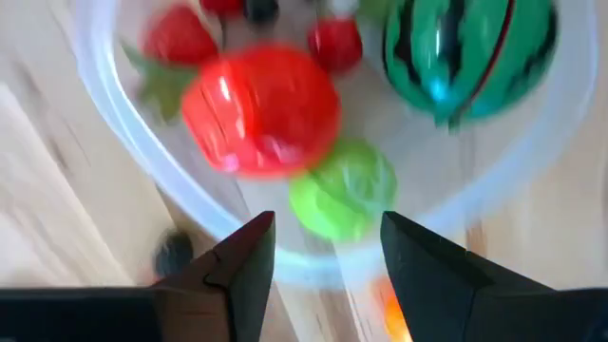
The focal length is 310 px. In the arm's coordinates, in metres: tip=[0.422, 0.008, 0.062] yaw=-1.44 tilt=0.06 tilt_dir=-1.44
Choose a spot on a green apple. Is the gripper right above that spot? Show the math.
Green apple: at (344, 188)
Going straight down, the gripper lands at: (324, 193)
Offset right in the picture ≈ 0.008 m
Offset up in the picture ≈ 0.002 m
Picture right, in the arm's axes = (cos(yaw), sin(yaw)) = (cos(-1.44), sin(-1.44)) = (0.130, -0.991)
Picture up, in the arm's axes = (-sin(yaw), cos(yaw)) = (0.991, 0.130)
Move = offset right × picture right + offset up × picture up = 0.008 × (0.130, -0.991) + 0.002 × (0.991, 0.130) = (0.003, -0.008) m
Target = tip + move = (0.422, 0.008) + (0.003, -0.008) = (0.425, 0.000) m
Length of the move = √(0.003² + (-0.008)²) = 0.009 m
Lined up (within 0.02 m)? 0.009 < 0.02, so yes
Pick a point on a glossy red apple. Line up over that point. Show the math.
Glossy red apple: at (261, 112)
Going straight down, the gripper lands at: (324, 193)
Offset right in the picture ≈ -0.025 m
Offset up in the picture ≈ 0.039 m
Picture right, in the arm's axes = (cos(yaw), sin(yaw)) = (cos(-1.44), sin(-1.44)) = (0.130, -0.991)
Picture up, in the arm's axes = (-sin(yaw), cos(yaw)) = (0.991, 0.130)
Move = offset right × picture right + offset up × picture up = -0.025 × (0.130, -0.991) + 0.039 × (0.991, 0.130) = (0.035, 0.030) m
Target = tip + move = (0.422, 0.008) + (0.035, 0.030) = (0.457, 0.038) m
Length of the move = √(0.035² + 0.030²) = 0.046 m
Already lined up (within 0.02 m)? 0.046 ≥ 0.02, so no
